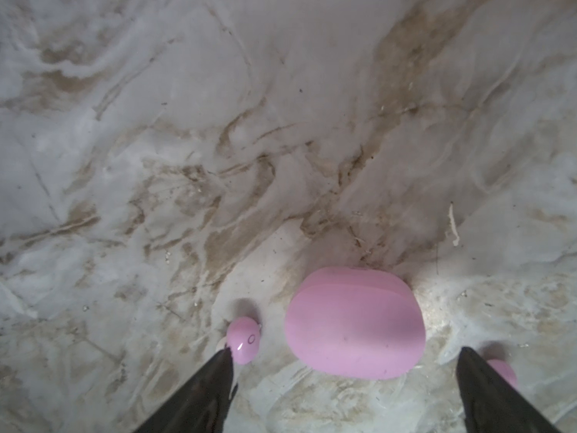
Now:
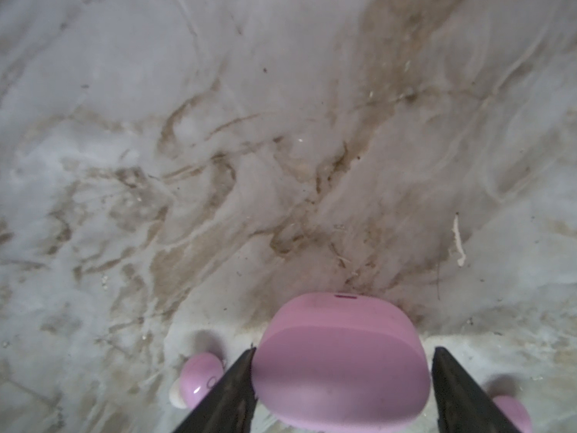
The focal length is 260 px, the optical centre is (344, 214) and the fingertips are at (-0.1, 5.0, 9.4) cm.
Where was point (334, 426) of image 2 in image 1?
[348, 369]
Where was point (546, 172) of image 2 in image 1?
[523, 169]
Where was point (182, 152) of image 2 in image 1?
[235, 153]
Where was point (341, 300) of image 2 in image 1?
[355, 271]
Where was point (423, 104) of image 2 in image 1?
[423, 115]
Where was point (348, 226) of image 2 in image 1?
[363, 212]
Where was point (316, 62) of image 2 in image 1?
[340, 84]
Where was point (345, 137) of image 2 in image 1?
[361, 141]
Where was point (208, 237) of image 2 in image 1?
[251, 221]
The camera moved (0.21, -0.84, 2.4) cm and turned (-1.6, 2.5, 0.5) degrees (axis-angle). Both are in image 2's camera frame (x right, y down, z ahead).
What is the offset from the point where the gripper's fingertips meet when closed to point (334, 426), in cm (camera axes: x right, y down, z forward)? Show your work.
In image 1: (348, 369)
Lens distortion: small
Corrected for the turn = (348, 369) rotated by (1.6, -2.5, -0.5) degrees = (338, 359)
Parallax in y = 359 - 426 = -67 px
Pixels from centre = 359 - 214 = 145 px
Depth = (focal length · move down - pixels from centre · move ahead) / parallax = (260 · (-0.84) - 145 · 2.4) / (-67) = (-218.4 - 348) / (-67) = -566.4 / (-67) = 8.5 cm
Right of the camera ≈ -0.3 cm
Down from the camera ≈ 6.5 cm
Offset = (right, down, depth) - fingertips = (-0.3, 6.5, 8.5) - (-0.1, 5.0, 9.4) = (-0.2, 1.5, -0.9) cm
Between the fingers? yes
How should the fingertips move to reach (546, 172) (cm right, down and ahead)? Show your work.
In image 1: (523, 169)
Lens distortion: small
Corrected for the turn = (523, 169) rotated by (1.6, -2.5, -0.5) degrees = (507, 161)
Parallax in x = 507 - 546 = -39 px
Pixels from centre = 507 - 344 = 163 px
Depth = (focal length · move right - pixels from centre · move ahead) / parallax = (260 · 0.21 - 163 · 2.4) / (-39) = (54.6 - 391.2) / (-39) = -336.6 / (-39) = 8.6 cm
Right of the camera = (x - centre x) · depth / focal length = (546 - 344) · 8.6 / 260 = 6.7 cm
Down from the camera = (y - centre y) · depth / focal length = (172 - 214) · 8.6 / 260 = -1.4 cm
Offset = (right, down, depth) - fingertips = (6.7, -1.4, 8.6) - (-0.1, 5.0, 9.4) = (6.8, -6.4, -0.8) cm
Between the fingers? no
